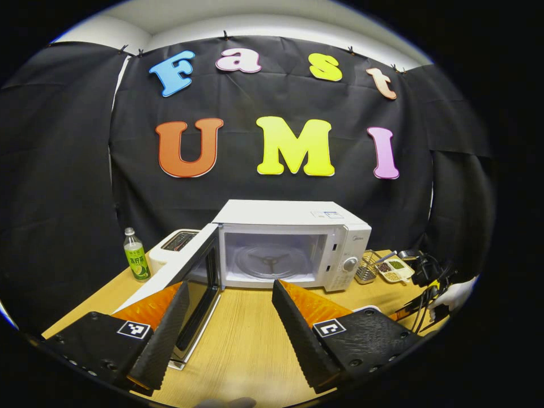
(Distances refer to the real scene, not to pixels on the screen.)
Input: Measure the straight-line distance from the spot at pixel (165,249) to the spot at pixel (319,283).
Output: 17.2 inches or so.
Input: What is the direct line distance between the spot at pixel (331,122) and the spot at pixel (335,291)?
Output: Close to 29.7 inches.
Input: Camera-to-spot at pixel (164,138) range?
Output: It's 24.4 inches away.
